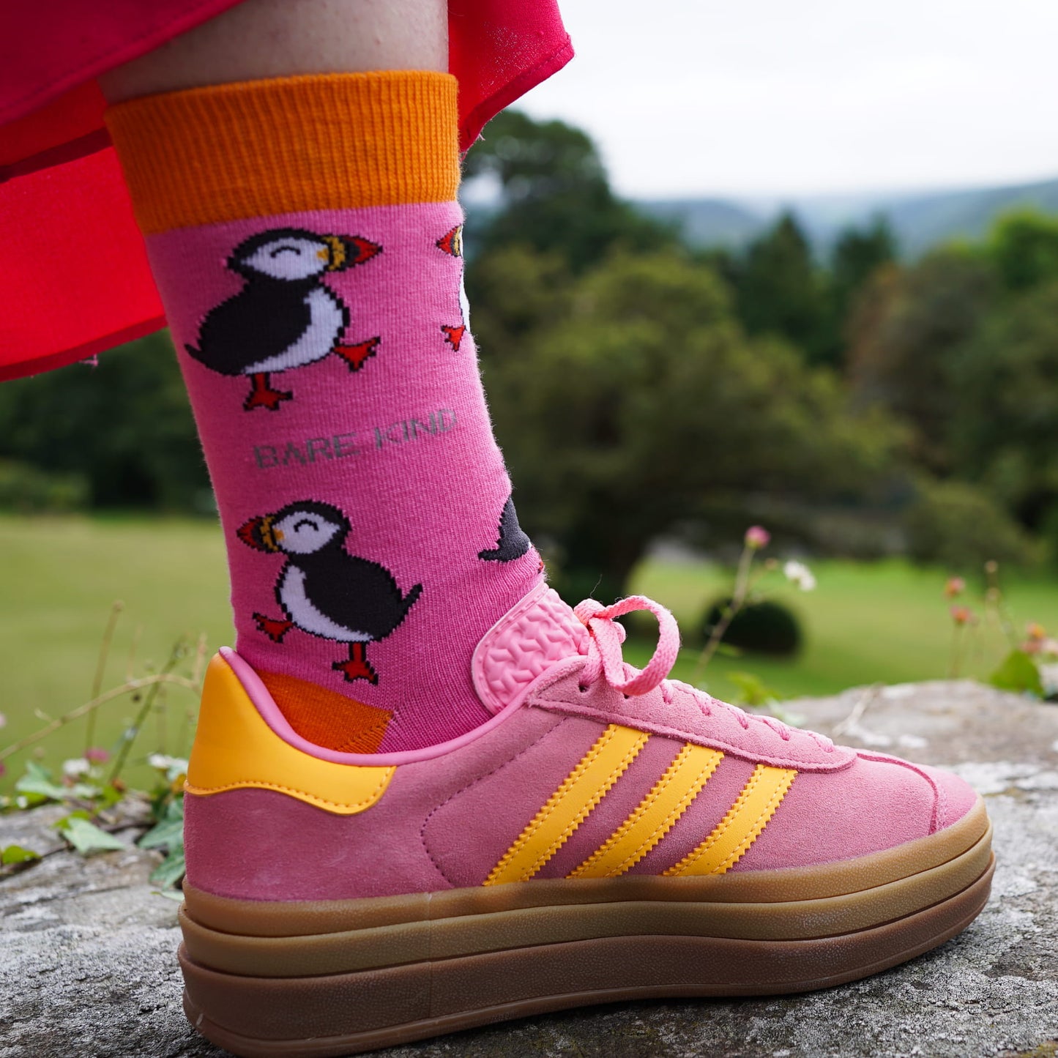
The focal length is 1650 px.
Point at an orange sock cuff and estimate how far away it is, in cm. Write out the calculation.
Location: (287, 147)
Endpoints: (121, 163), (455, 131)
Apparent span = √((455 − 121)² + (163 − 131)²) = 336 px
Real span ≈ 9.9 cm
Depth = focal length × real span ÷ apparent span = 1650 × 9.9 ÷ 336 = 48.6 cm
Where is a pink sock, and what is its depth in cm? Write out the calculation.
Location: (332, 390)
Endpoints: (269, 83), (411, 745)
Apparent span = √((411 − 269)² + (745 − 83)²) = 677 px
Real span ≈ 20.9 cm
Depth = focal length × real span ÷ apparent span = 1650 × 20.9 ÷ 677 = 50.9 cm
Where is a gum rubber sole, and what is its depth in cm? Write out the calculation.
Location: (573, 922)
Endpoints: (192, 960), (986, 865)
Apparent span = √((986 − 192)² + (960 − 865)²) = 800 px
Real span ≈ 26.2 cm
Depth = focal length × real span ÷ apparent span = 1650 × 26.2 ÷ 800 = 54.0 cm
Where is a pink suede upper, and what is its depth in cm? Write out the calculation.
Location: (525, 770)
Endpoints: (187, 834), (958, 781)
Apparent span = √((958 − 187)² + (834 − 781)²) = 773 px
Real span ≈ 25.2 cm
Depth = focal length × real span ÷ apparent span = 1650 × 25.2 ÷ 773 = 53.8 cm
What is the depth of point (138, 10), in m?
0.459
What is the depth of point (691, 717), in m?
0.562
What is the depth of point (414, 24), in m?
0.496
